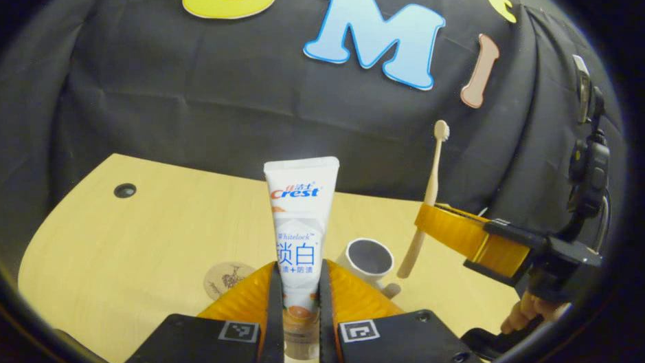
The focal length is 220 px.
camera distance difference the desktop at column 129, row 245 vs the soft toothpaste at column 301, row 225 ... 6.8 inches
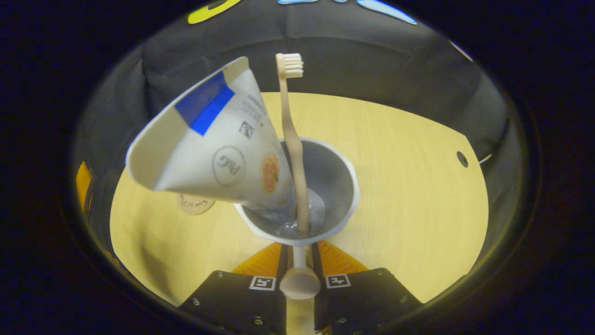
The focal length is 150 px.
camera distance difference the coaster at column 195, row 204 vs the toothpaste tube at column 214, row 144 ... 6.2 inches
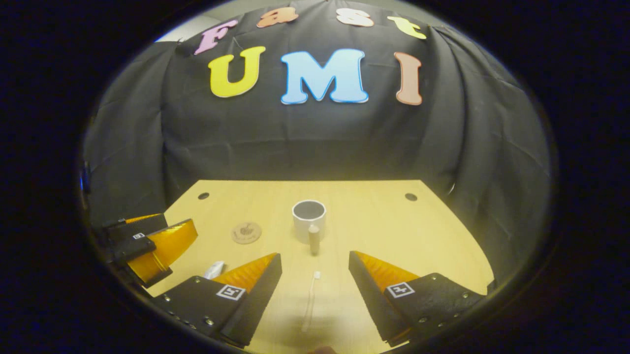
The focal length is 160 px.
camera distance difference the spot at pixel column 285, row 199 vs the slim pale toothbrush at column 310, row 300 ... 12.8 inches
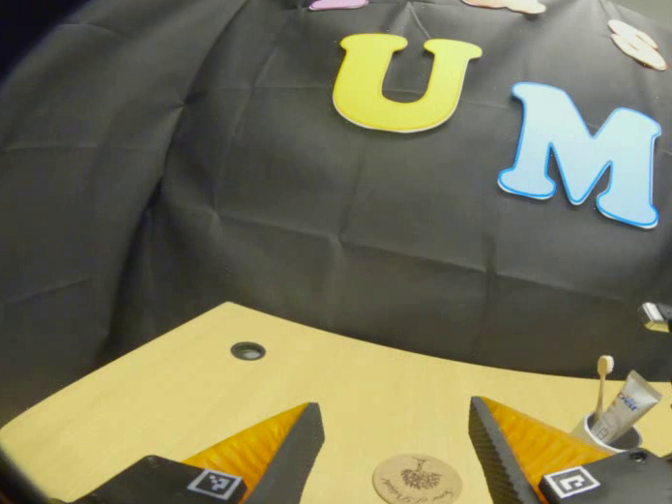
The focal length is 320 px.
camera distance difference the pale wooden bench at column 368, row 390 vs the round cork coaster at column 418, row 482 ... 7.9 inches
